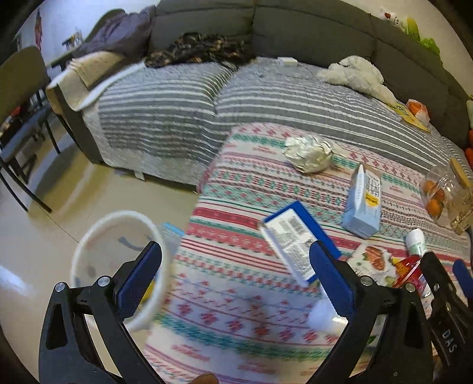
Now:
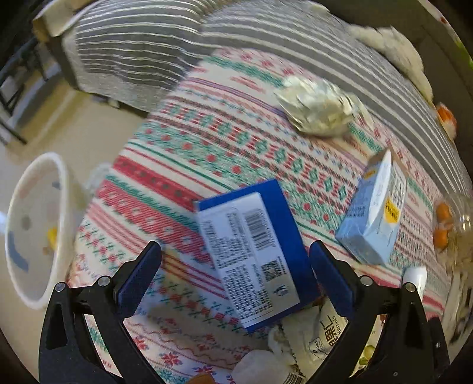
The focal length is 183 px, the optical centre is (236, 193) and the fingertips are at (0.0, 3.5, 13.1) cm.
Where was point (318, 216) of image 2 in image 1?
[327, 217]
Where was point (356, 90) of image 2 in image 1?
[332, 130]
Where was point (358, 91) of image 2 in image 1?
[334, 130]
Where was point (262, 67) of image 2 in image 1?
[269, 136]
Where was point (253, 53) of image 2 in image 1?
[260, 125]
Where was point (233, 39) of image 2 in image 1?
[242, 116]
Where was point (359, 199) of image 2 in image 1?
[349, 200]
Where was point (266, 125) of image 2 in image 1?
[283, 174]
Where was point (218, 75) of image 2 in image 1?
[244, 148]
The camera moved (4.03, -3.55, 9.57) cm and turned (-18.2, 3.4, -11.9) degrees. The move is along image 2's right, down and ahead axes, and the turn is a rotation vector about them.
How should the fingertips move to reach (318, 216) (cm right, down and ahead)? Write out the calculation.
In image 1: (327, 217)
Lens distortion: too large to triangulate
Depth ≈ 13.7 cm
Right of the camera ≈ 6.7 cm
Down from the camera ≈ 1.9 cm
Offset = (right, down, depth) - fingertips = (6.7, 1.9, 13.7) - (0.0, 3.5, 13.1) = (6.7, -1.6, 0.6) cm
Is that point where the fingertips would close? no
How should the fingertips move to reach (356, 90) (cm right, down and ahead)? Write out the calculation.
In image 1: (332, 130)
Lens distortion: too large to triangulate
Depth ≈ 18.2 cm
Right of the camera ≈ 16.7 cm
Down from the camera ≈ -14.3 cm
Offset = (right, down, depth) - fingertips = (16.7, -14.3, 18.2) - (0.0, 3.5, 13.1) = (16.7, -17.8, 5.1) cm
Is that point where the fingertips would close? no
